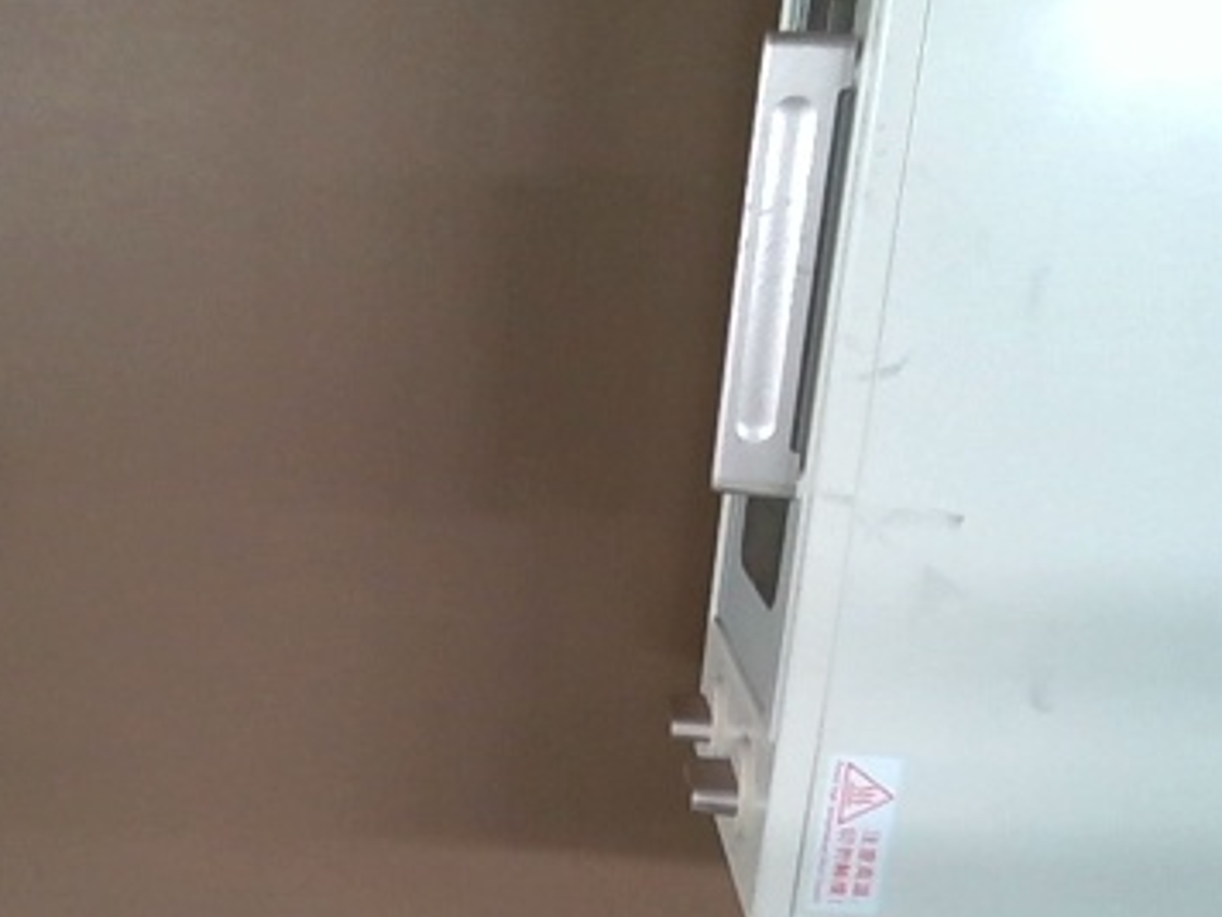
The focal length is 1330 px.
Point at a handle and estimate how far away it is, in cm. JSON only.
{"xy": [784, 273], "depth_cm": 39.4}
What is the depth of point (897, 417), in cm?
38.7
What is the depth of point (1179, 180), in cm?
36.3
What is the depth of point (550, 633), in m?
0.63
